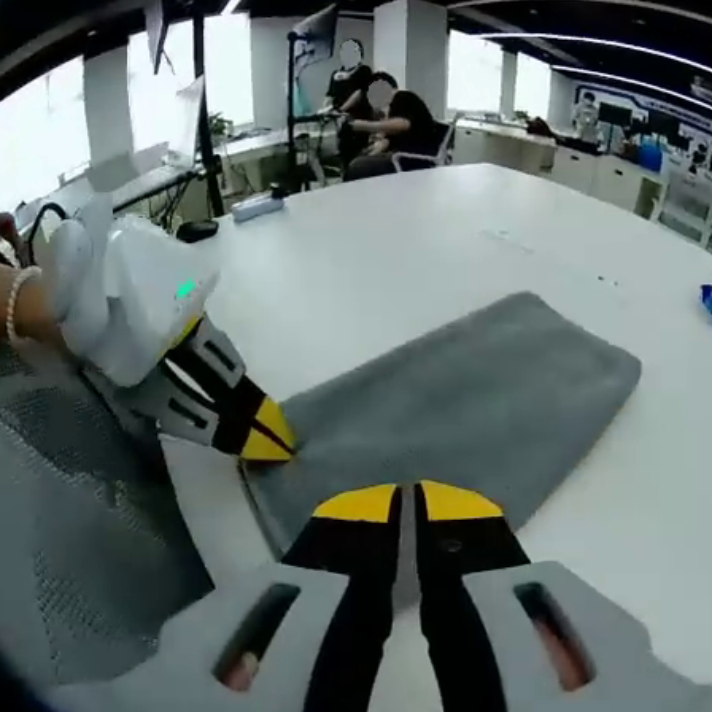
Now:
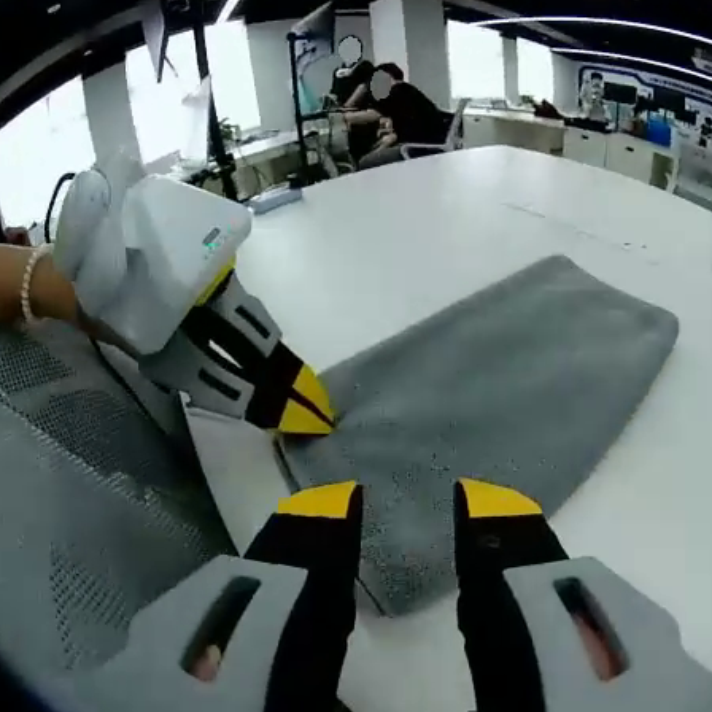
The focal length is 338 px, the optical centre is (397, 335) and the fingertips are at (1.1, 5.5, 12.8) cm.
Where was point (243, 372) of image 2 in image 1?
[210, 403]
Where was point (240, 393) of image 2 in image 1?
[207, 422]
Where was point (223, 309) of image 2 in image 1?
[193, 344]
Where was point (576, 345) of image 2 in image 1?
[534, 386]
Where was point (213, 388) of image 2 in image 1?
[182, 416]
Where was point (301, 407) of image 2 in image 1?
[263, 436]
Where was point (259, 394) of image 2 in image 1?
[224, 423]
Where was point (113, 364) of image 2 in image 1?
[90, 377]
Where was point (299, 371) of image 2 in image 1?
[262, 402]
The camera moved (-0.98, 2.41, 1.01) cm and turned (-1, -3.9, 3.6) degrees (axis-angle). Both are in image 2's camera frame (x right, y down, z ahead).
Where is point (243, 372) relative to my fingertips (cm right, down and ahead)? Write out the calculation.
Same point in image 1: (210, 403)
Lens distortion: too large to triangulate
Depth ≈ 18.5 cm
Right of the camera ≈ -9.1 cm
Down from the camera ≈ 2.2 cm
Offset = (right, down, depth) − fingertips = (-9.1, 2.2, 18.5) − (1.1, 5.5, 12.8) = (-10.2, -3.3, 5.7) cm
Between the fingers? no
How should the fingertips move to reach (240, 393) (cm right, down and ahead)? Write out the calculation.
Same point in image 1: (207, 422)
Lens distortion: too large to triangulate
Depth ≈ 17.2 cm
Right of the camera ≈ -8.7 cm
Down from the camera ≈ 3.3 cm
Offset = (right, down, depth) − fingertips = (-8.7, 3.3, 17.2) − (1.1, 5.5, 12.8) = (-9.8, -2.2, 4.4) cm
Between the fingers? no
